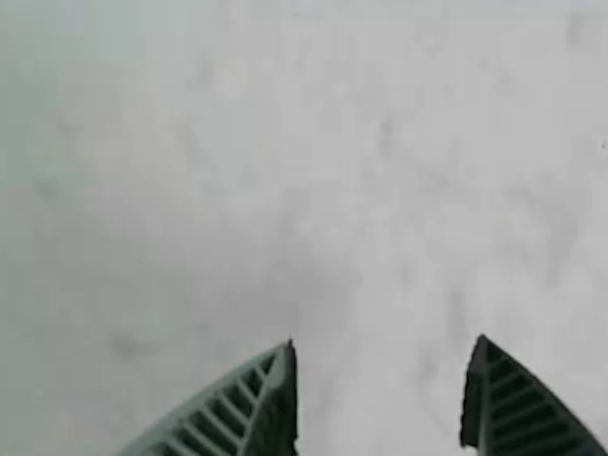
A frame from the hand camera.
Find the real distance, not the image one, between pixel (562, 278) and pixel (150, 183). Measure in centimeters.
~10.5 cm
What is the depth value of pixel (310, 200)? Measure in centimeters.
~18.0 cm
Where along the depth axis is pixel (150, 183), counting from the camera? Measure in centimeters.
~18.7 cm
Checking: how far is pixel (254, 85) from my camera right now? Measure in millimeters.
~189 mm
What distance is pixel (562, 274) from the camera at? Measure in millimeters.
~169 mm
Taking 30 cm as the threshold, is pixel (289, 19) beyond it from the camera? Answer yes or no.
No
